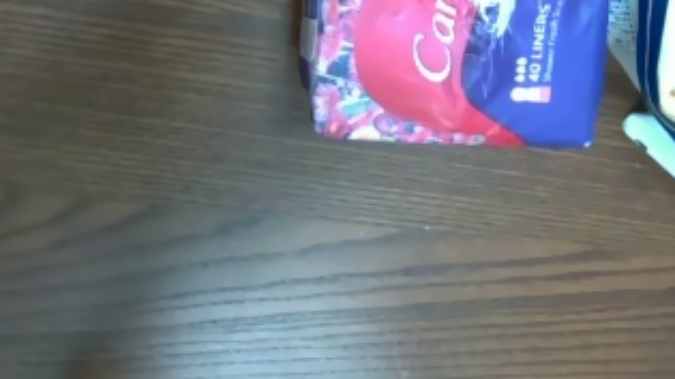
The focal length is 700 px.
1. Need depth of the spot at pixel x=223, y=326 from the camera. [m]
Somewhere near 0.35 metres.
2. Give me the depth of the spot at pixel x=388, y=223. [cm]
Somewhere near 34 centimetres.
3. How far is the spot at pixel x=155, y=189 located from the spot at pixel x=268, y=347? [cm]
That's roughly 10 centimetres.
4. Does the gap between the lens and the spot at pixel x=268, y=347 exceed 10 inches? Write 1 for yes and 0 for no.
1
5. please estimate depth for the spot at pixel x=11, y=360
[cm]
About 34 centimetres from the camera.
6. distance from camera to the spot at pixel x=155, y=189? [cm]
Roughly 33 centimetres from the viewpoint.
